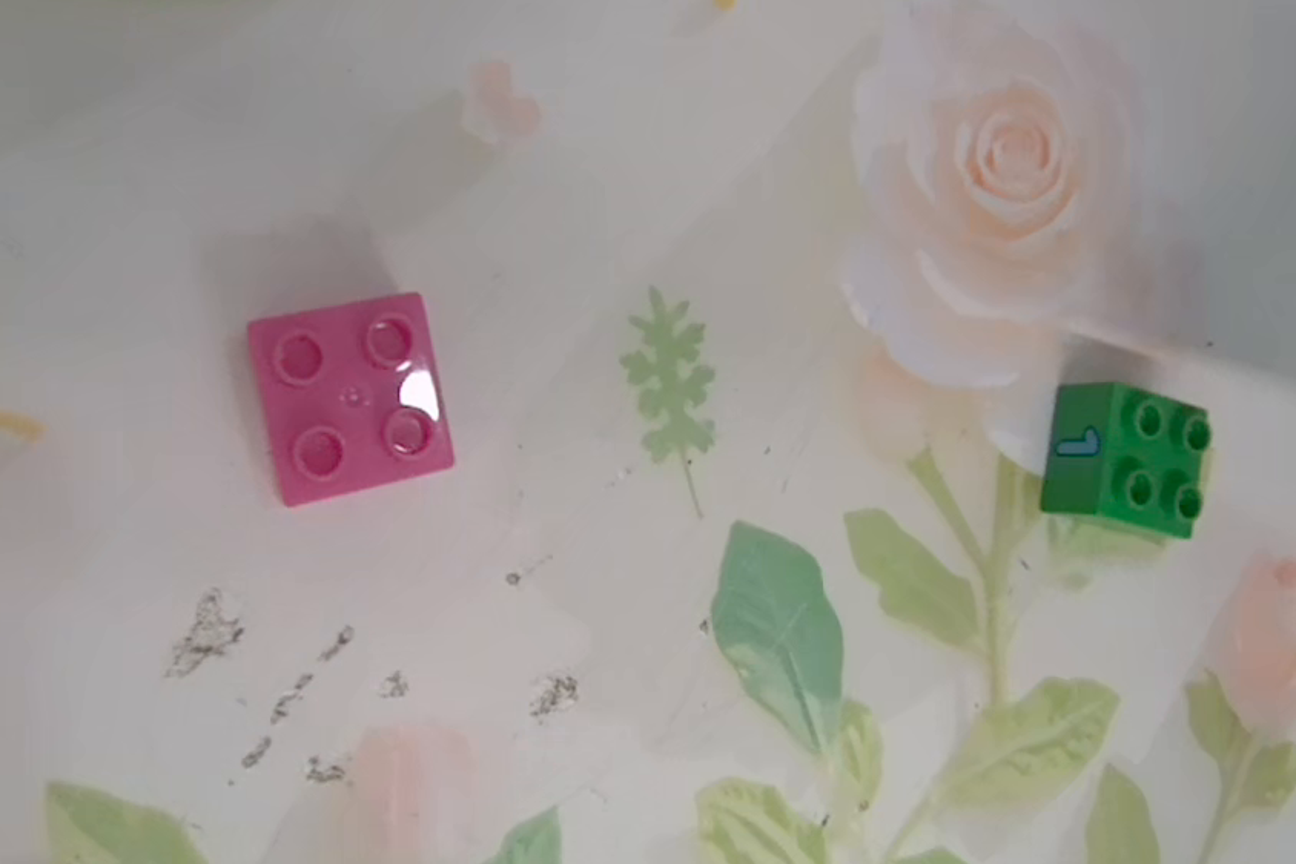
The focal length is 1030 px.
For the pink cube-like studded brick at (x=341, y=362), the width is 3.1 centimeters.
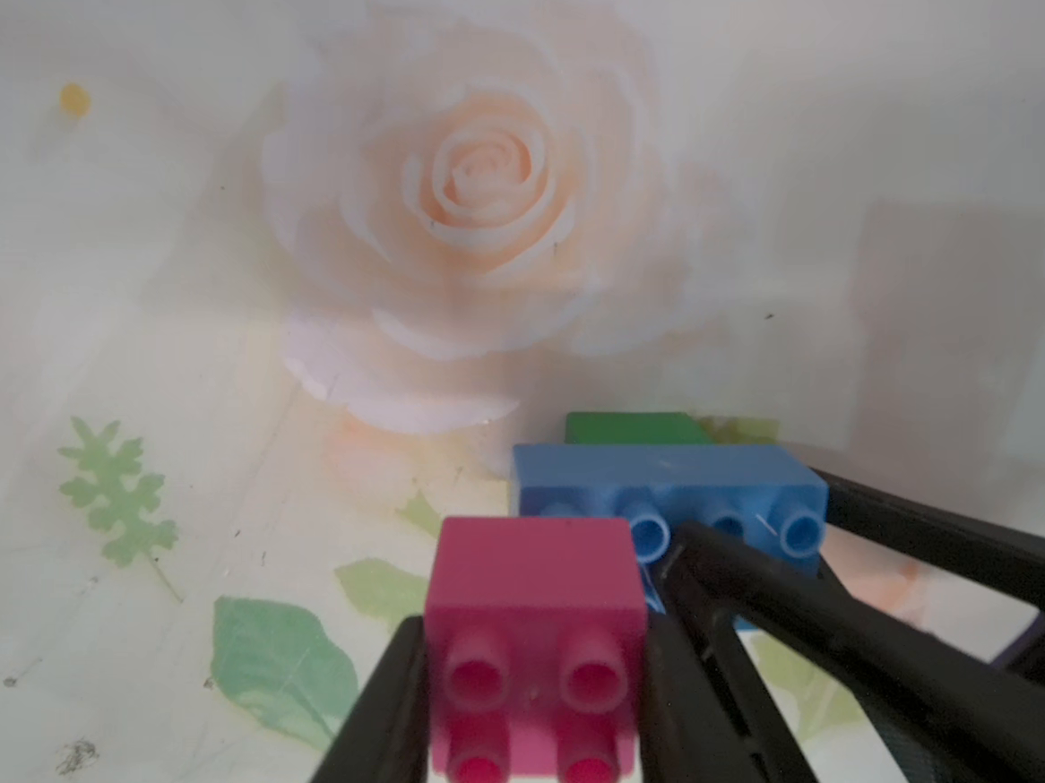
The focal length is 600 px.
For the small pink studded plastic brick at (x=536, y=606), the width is 3.0 centimeters.
